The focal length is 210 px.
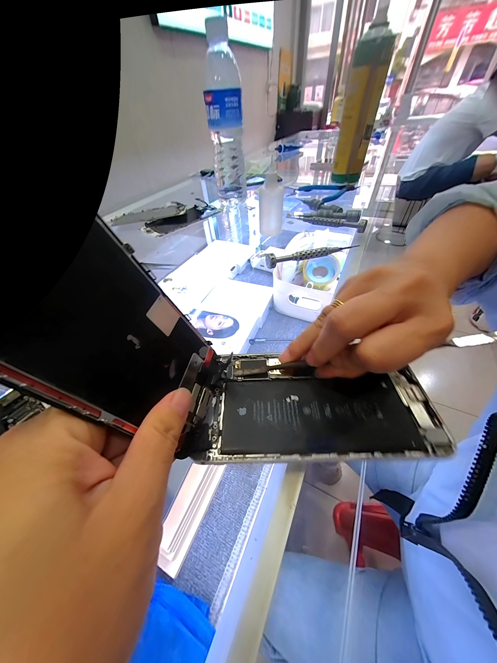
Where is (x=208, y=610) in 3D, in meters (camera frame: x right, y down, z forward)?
(-0.048, 0.330, 0.247)

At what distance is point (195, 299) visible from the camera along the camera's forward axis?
0.600 meters

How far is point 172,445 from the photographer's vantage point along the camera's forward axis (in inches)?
3.63

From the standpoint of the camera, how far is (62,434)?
0.069m

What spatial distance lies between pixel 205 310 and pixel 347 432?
0.496m

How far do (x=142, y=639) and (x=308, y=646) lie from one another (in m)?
0.241

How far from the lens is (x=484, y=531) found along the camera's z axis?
149 millimetres

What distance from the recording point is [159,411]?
3.96 inches

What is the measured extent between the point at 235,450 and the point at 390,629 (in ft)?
1.427

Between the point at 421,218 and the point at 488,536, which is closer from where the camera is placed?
the point at 488,536

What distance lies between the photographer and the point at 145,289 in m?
0.115

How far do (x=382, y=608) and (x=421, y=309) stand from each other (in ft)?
1.601

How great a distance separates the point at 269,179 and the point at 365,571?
2.136 feet

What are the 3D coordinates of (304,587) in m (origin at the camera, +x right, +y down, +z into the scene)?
(0.094, 0.428, 0.348)

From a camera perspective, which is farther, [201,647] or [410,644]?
[410,644]

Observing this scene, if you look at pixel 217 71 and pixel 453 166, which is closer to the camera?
pixel 217 71

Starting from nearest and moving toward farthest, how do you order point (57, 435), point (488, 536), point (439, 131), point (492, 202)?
point (57, 435) < point (488, 536) < point (492, 202) < point (439, 131)

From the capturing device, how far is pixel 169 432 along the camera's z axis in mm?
95

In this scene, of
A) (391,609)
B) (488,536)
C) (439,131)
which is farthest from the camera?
(439,131)

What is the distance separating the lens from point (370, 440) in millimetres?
125

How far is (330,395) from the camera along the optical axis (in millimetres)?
145

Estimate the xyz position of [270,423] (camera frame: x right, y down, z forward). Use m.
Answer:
(0.015, 0.059, 0.135)

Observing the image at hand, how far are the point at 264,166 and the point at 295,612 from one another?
943 millimetres
